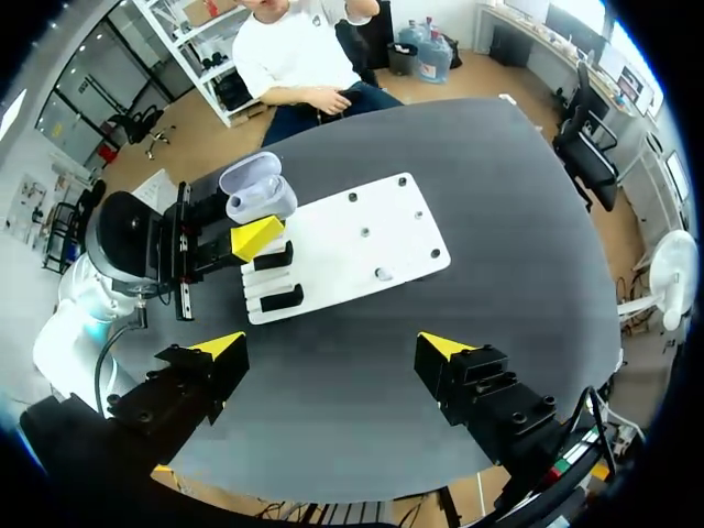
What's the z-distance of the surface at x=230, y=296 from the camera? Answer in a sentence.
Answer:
The range from the camera to the surface at x=230, y=296 is 0.345 metres.
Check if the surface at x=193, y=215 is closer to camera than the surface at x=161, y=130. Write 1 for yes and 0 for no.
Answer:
1
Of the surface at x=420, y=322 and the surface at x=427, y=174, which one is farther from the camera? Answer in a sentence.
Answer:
Seen from the camera, of the surface at x=427, y=174 and the surface at x=420, y=322 the further one is the surface at x=427, y=174.
